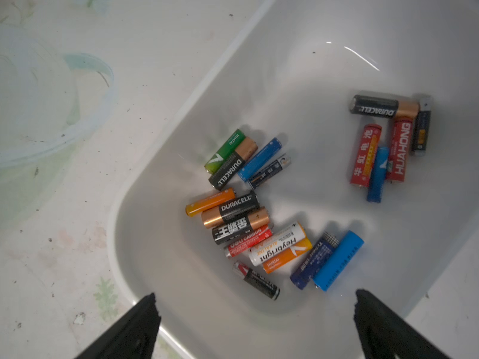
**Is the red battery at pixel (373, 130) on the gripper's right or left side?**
right

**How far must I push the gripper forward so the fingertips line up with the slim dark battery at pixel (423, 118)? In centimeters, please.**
11.2 cm

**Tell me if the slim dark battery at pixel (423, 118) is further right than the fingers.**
yes

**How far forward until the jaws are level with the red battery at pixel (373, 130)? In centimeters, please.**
10.8 cm

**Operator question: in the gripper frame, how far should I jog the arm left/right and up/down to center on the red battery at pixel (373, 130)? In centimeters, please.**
right 10.3 cm, then up 5.0 cm

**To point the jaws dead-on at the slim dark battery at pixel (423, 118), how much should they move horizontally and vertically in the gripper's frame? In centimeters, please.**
right 14.4 cm, then up 5.8 cm

